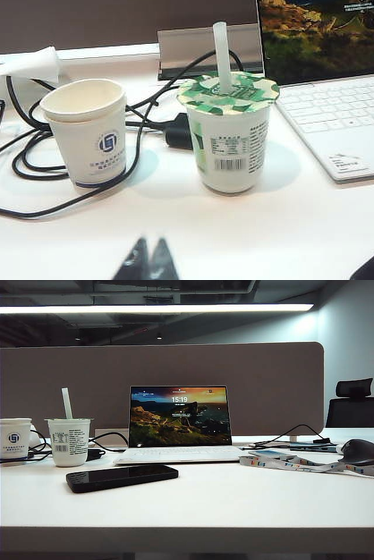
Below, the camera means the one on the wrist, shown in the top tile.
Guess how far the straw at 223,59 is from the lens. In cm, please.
Roughly 34.2 cm.
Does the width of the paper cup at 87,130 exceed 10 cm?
No
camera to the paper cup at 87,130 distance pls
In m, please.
Roughly 0.352 m.
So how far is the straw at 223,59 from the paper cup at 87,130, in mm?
Just about 132 mm.
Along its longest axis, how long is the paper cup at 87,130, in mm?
That's around 99 mm.
